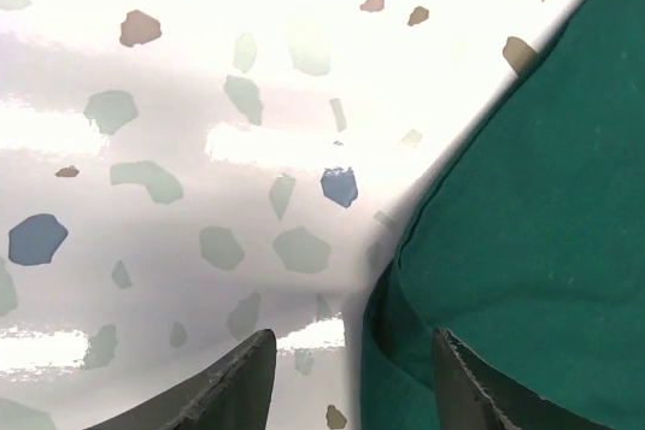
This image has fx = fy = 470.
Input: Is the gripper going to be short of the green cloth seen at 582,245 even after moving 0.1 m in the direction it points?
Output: No
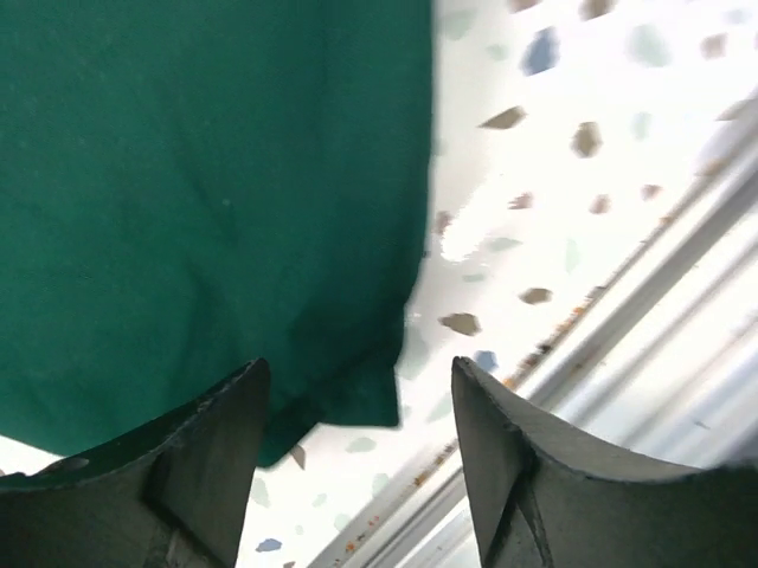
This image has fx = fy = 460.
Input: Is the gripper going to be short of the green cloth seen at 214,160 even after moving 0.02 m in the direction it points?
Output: Yes
